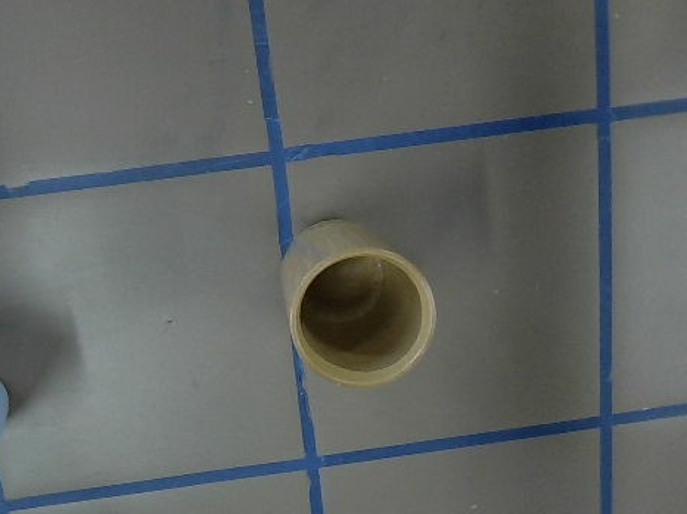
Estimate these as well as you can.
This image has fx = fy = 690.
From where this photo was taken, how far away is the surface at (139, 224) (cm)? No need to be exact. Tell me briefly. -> The depth of the surface at (139, 224) is 48 centimeters.
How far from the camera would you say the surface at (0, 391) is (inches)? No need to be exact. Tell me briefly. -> In this image, the depth of the surface at (0, 391) is roughly 19 inches.
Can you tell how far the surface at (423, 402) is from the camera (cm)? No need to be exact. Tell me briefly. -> The depth of the surface at (423, 402) is 53 centimeters.
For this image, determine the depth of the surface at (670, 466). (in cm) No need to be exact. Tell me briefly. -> The estimated depth of the surface at (670, 466) from the camera is 57 centimeters.
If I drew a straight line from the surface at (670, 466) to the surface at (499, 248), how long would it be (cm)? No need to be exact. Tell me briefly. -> A string stretched from the surface at (670, 466) to the surface at (499, 248) would measure 24 centimeters.
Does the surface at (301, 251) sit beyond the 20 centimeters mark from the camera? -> yep
